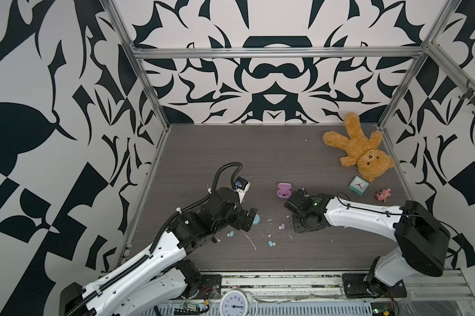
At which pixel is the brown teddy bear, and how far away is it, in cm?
(373, 162), 98.1 cm
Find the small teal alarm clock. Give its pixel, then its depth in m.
(358, 184), 0.991 m
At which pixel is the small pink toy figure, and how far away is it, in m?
(382, 195), 0.946 m
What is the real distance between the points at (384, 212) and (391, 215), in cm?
1.4
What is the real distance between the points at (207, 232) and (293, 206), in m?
0.276
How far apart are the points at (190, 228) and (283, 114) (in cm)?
85.4
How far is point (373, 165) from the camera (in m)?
0.982
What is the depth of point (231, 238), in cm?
85.8
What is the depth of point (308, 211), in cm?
63.8
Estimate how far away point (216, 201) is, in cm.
54.8
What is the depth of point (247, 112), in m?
1.237
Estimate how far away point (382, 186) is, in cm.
98.3
